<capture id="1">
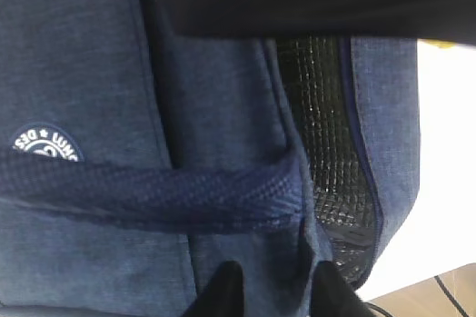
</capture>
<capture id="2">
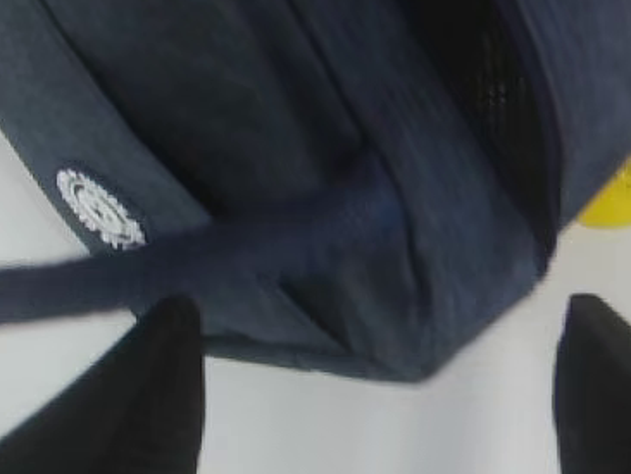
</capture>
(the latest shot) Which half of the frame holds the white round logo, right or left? left
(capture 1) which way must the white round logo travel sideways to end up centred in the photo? right
